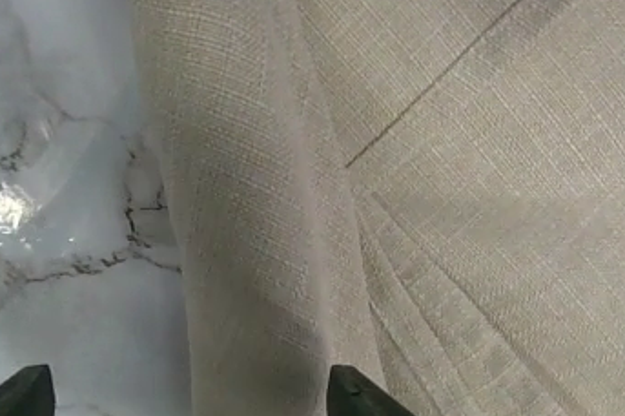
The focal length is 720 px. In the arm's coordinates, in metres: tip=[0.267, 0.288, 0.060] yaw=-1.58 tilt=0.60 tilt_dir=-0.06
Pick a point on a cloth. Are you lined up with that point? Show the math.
Cloth: pixel (474, 103)
Spot straight below the gripper: (189, 356)
Offset right in the image ≈ 0.071 m
Offset up in the image ≈ 0.056 m
Image right, in the arm's axes = (cos(yaw), sin(yaw)) = (cos(-1.58), sin(-1.58)) = (-0.009, -1.000)
Image up, in the arm's axes = (-sin(yaw), cos(yaw)) = (1.000, -0.009)
Move = offset right * image right + offset up * image up = 0.071 * (-0.009, -1.000) + 0.056 * (1.000, -0.009) = (0.055, -0.072) m
New position = tip + move = (0.267, 0.288) + (0.055, -0.072) = (0.322, 0.216) m
Distance to move = sqrt(0.055^2 + (-0.072)^2) = 0.091 m
Lined up (within 0.02 m)? 0.091 >= 0.02, so no
